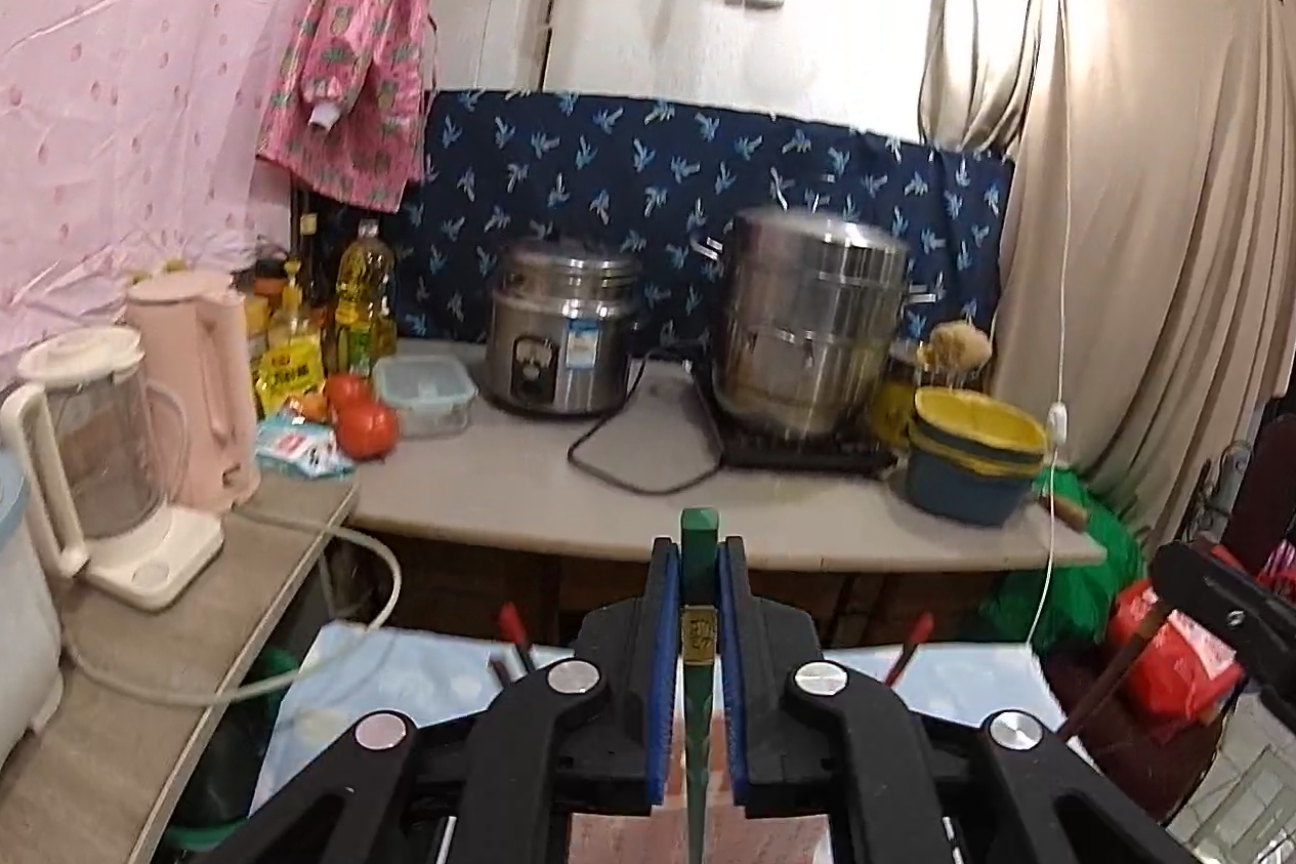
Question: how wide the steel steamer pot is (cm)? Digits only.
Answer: 25

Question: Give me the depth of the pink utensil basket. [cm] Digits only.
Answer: 30

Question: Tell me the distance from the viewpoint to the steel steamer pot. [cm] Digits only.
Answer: 86

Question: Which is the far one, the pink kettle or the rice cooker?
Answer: rice cooker

